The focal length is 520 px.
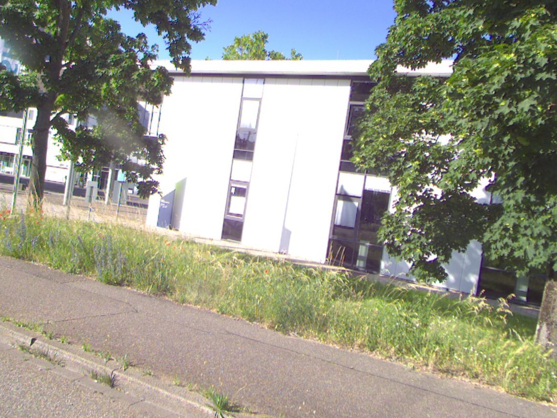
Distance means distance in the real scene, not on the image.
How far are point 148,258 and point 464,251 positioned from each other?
5.74 metres

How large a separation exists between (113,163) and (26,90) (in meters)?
2.94

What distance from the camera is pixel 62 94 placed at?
13533 mm

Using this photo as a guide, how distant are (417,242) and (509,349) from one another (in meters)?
4.80

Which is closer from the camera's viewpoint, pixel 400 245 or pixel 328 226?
pixel 400 245

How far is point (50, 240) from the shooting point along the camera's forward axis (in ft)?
27.3

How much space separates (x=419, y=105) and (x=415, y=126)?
91 centimetres

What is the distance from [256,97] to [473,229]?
650 inches

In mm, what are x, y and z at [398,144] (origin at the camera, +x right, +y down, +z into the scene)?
(2093, -1107, 9368)

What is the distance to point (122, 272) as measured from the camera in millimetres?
7799

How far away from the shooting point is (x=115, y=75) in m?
12.4

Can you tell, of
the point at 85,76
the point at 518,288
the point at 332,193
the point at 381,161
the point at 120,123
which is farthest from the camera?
the point at 332,193

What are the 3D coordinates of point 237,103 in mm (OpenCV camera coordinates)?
(-2024, -4876, 24783)

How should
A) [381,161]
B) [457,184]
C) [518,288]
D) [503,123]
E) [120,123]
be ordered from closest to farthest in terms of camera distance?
[503,123] < [457,184] < [381,161] < [120,123] < [518,288]

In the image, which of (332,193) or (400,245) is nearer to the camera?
(400,245)

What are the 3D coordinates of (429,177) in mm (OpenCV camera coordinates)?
(2486, -495, 8865)

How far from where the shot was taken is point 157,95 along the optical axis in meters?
12.6

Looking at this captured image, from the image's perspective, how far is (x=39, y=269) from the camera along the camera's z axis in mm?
7970

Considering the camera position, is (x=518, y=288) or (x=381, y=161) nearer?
(x=381, y=161)

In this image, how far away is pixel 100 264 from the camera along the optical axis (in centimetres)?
780

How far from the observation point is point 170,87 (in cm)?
1244

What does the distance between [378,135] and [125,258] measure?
194 inches

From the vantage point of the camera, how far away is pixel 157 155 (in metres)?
14.7
